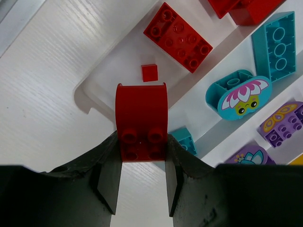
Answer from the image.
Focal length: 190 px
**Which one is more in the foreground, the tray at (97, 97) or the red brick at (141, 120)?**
The red brick.

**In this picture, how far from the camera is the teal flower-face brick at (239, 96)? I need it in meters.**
It's roughly 0.196 m from the lens.

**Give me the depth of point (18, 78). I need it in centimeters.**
It's roughly 18.4 cm from the lens.

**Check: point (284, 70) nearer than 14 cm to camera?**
Nope

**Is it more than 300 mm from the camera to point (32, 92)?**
Nope

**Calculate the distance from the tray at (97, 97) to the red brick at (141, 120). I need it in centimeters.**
Looks like 10.5 cm.

